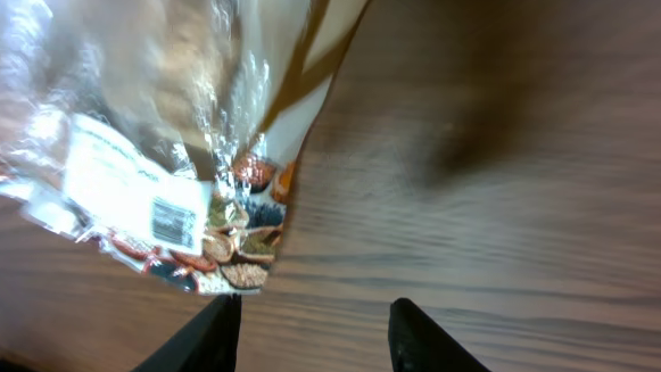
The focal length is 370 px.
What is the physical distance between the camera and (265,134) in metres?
0.103

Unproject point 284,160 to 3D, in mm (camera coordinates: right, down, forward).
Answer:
(-14, -8, 113)

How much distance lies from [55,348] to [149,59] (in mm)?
286

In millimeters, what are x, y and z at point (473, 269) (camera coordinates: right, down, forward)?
(48, 28, 126)

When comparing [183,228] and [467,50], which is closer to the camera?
[467,50]

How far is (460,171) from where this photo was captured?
110 millimetres

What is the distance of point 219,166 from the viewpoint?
0.108 m

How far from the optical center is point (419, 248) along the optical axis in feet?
0.420

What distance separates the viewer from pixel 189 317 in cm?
19.4

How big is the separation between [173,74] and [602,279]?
13.9 centimetres

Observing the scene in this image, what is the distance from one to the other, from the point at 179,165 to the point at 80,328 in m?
0.209

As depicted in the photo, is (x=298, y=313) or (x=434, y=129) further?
(x=298, y=313)

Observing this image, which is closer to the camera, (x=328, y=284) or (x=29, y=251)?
(x=328, y=284)

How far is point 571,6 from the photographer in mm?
84

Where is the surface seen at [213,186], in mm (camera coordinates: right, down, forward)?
(-36, 0, 111)

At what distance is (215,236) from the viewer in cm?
12.2

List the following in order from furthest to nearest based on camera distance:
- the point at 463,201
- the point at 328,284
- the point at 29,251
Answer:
the point at 29,251 > the point at 328,284 > the point at 463,201

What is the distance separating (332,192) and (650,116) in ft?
0.283

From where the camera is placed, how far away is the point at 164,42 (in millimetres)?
97

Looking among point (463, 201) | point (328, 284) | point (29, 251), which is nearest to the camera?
point (463, 201)

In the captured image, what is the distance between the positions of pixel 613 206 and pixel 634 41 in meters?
0.043

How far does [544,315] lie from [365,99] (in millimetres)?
94

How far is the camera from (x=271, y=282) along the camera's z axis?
0.160 meters
